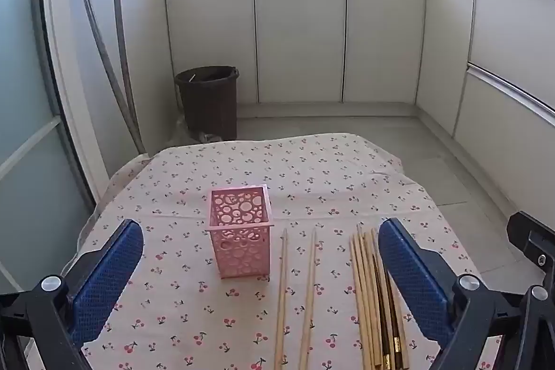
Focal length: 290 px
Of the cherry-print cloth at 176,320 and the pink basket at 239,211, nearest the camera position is the cherry-print cloth.
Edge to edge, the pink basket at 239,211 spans 2.6 inches.
